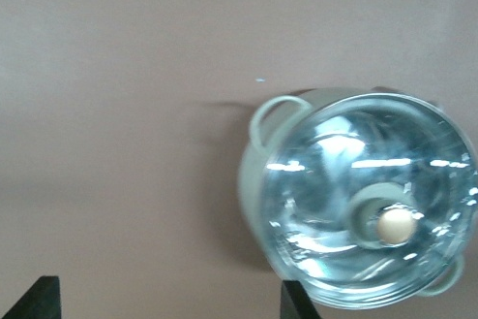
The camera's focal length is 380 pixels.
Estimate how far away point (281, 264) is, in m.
0.405
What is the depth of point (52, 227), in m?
0.537
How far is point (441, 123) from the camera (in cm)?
38.8
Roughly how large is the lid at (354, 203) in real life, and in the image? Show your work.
Real size ≈ 23.0 cm
Opposite edges: (263, 225), (477, 175)
Apparent size = √((477 - 263)² + (225 - 175)²) = 220 px
